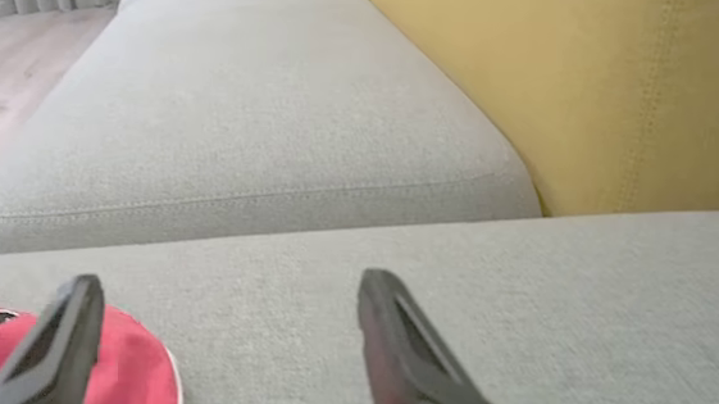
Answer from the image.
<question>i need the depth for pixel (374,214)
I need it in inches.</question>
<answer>22.7 in.</answer>
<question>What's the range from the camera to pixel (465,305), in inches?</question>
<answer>13.5 in.</answer>
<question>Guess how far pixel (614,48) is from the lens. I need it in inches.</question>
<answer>22.0 in.</answer>
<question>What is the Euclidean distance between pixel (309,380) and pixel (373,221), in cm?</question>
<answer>30.2 cm.</answer>
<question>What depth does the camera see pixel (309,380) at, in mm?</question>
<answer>282 mm.</answer>
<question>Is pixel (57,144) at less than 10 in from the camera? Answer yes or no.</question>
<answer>No.</answer>
